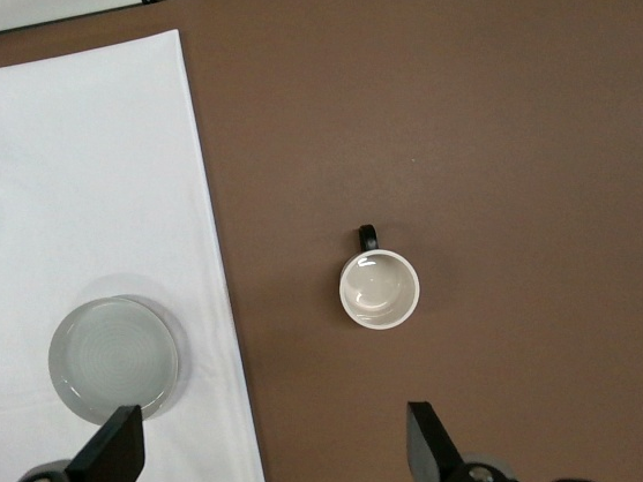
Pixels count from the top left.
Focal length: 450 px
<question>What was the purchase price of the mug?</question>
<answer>The price of the mug cannot be determined from the photo.</answer>
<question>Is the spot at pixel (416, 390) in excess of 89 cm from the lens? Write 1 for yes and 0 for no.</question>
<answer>0</answer>
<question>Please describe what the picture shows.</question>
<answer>Seen from above, a white mug with a black handle rests on a brown surface, a round gray plate sits on a white cloth to the left, and two dark gripper fingers appear at the bottom edge.</answer>
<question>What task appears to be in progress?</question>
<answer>Possibly moving the mug or plate.</answer>
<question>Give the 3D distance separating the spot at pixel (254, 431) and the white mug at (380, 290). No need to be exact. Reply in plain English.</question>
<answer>About 27 cm.</answer>
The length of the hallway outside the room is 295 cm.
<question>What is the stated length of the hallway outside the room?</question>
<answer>The hallway outside the room is stated to be 295 cm long.</answer>
